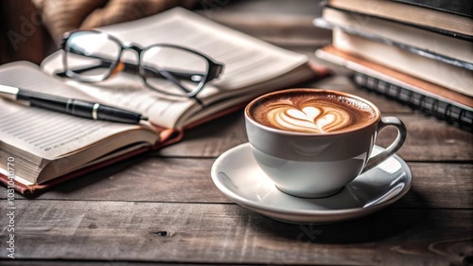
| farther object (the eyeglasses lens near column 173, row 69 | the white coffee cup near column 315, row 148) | The eyeglasses lens |
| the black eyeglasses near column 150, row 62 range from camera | 88.2 cm |
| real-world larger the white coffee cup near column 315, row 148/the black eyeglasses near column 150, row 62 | The black eyeglasses |
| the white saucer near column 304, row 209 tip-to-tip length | 13.2 cm |
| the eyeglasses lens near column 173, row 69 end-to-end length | 6.0 cm |
